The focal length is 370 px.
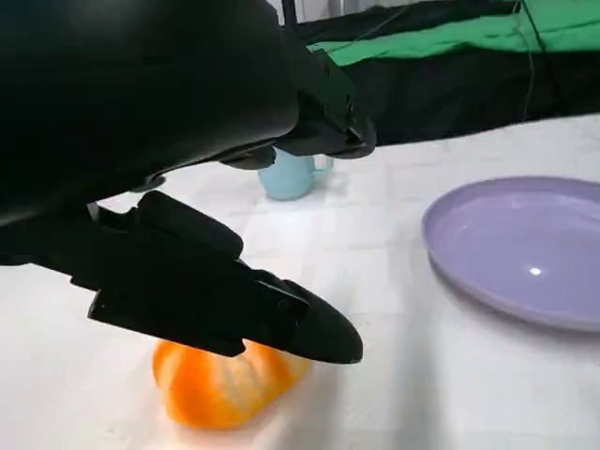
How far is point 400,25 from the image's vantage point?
3.062 feet

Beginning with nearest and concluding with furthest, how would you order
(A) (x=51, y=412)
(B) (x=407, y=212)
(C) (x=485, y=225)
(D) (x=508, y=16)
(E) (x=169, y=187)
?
(A) (x=51, y=412), (C) (x=485, y=225), (B) (x=407, y=212), (E) (x=169, y=187), (D) (x=508, y=16)

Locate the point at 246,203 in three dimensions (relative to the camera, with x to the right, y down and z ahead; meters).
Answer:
(-0.077, -0.029, 0.484)

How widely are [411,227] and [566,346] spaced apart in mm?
174

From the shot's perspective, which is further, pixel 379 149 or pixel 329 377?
pixel 379 149

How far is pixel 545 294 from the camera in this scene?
0.27 m

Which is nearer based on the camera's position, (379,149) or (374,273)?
(374,273)

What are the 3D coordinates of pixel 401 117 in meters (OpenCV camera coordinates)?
(0.195, -0.220, 0.743)

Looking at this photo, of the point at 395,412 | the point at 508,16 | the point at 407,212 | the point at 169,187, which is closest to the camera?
the point at 395,412

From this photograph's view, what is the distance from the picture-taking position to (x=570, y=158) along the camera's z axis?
447mm

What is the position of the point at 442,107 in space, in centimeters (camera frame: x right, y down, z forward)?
(26.9, -23.5, 72.3)

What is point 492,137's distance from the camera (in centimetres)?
53.7

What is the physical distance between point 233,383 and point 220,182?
391mm

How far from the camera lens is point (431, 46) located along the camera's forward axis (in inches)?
27.31

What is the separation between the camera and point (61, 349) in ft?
1.01

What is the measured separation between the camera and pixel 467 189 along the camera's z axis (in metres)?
0.36

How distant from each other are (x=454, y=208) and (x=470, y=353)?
0.16 meters

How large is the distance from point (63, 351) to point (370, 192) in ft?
1.15

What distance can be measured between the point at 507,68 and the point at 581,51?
122 mm

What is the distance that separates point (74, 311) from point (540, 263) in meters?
0.42

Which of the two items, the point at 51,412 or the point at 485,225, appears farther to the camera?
the point at 485,225

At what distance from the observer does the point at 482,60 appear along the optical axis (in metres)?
0.68

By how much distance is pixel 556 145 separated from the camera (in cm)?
48.3
